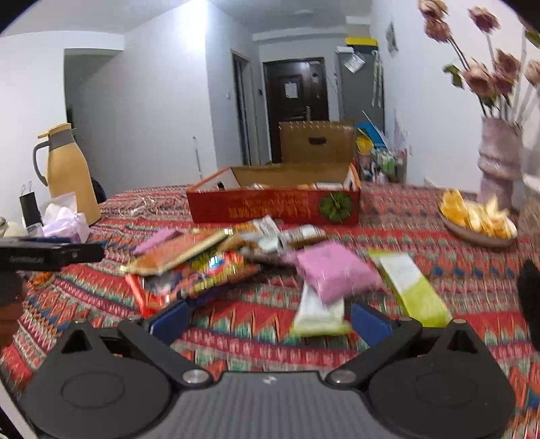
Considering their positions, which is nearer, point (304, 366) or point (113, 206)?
point (304, 366)

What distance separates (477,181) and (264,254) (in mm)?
920

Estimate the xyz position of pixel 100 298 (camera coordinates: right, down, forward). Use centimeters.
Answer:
(-24.5, 7.8, 29.2)

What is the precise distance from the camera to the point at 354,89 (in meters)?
2.42

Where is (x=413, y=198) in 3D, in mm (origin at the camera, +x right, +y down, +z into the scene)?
(350, -113, 540)

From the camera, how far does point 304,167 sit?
0.61m

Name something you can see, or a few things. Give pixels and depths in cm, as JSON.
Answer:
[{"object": "tissue bag", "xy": [65, 217], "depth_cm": 43.7}, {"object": "white-and-green bar", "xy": [319, 312], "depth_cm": 22.1}, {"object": "pink packet", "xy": [334, 272], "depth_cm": 24.5}, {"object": "yellow thermos", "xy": [69, 172], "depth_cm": 48.9}, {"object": "open red box", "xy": [273, 207], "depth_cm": 44.0}]

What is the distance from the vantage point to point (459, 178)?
2.818ft

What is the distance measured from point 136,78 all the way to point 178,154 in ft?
4.33

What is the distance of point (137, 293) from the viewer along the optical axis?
245mm

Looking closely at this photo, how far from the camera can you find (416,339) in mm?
74

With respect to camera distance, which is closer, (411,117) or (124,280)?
(124,280)

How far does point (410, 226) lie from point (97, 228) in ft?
2.37

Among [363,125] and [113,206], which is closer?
[113,206]

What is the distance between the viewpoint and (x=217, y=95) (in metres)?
2.65

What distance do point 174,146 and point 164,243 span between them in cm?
296.7

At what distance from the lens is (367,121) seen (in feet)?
8.43

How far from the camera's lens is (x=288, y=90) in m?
4.09
